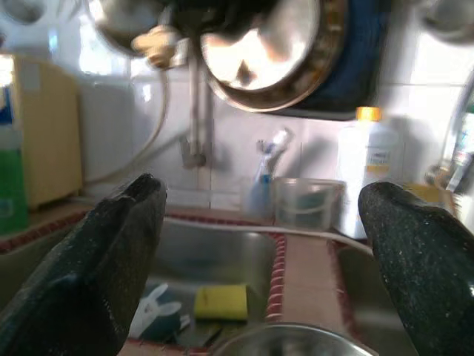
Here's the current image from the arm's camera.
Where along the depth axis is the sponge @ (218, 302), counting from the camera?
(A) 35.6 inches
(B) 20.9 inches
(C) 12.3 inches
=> (B) 20.9 inches
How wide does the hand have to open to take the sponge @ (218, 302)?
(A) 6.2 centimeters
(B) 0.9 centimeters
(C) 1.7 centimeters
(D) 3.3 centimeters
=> (A) 6.2 centimeters
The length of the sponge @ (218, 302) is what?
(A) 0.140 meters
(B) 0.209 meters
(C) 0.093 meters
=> (C) 0.093 meters
